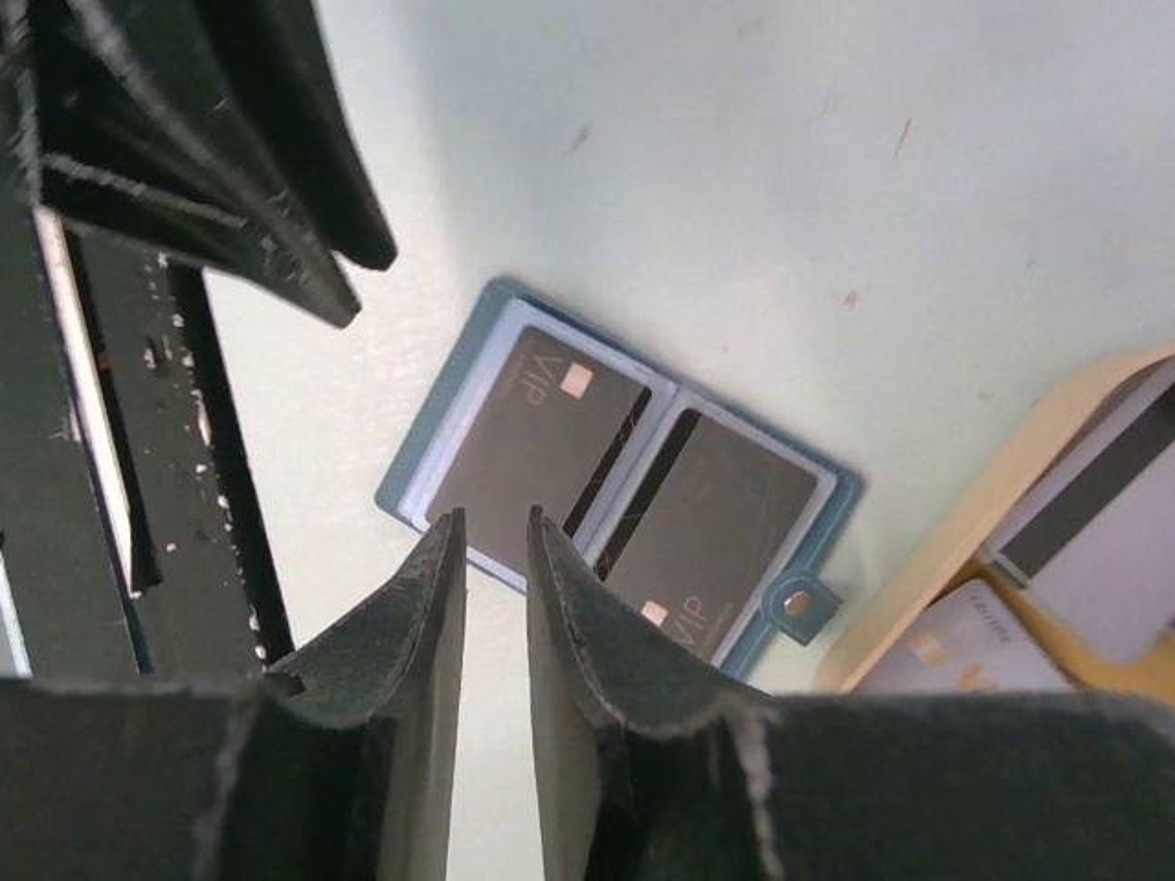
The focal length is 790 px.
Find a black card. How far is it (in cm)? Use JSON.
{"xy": [551, 426], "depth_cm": 29.5}
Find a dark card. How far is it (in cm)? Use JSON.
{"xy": [720, 500], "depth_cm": 28.7}
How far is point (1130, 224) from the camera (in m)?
0.262
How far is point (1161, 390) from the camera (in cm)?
24.4
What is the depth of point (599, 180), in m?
0.299
